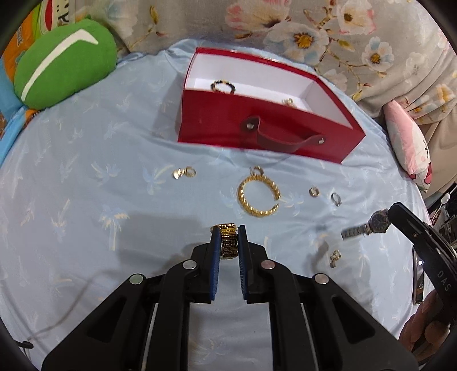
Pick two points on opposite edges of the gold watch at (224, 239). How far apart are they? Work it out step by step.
Physical span ≈ 2.7 cm
Edge pixels: (223, 223), (226, 259)
Span in the image = √((226 - 223)² + (259 - 223)²) = 36 px
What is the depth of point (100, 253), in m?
0.15
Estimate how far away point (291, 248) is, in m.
0.20
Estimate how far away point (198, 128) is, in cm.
23.7
